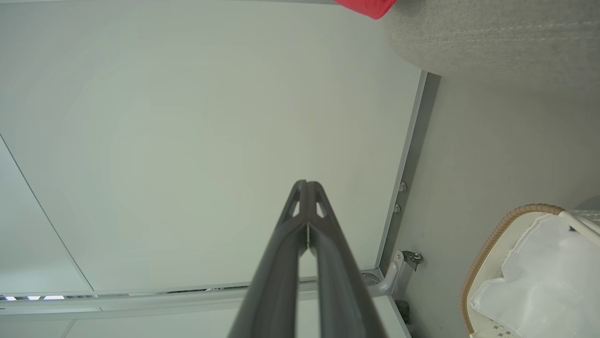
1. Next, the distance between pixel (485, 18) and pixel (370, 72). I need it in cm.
Around 49.0 cm.
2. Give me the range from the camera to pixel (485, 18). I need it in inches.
Roughly 6.6 in from the viewpoint.
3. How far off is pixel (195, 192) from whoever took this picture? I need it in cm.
Close to 75.0 cm.
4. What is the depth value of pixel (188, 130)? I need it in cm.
It's 66.1 cm away.
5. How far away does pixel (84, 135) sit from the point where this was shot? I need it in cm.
The depth is 63.5 cm.
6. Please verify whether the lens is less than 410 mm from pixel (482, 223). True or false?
False
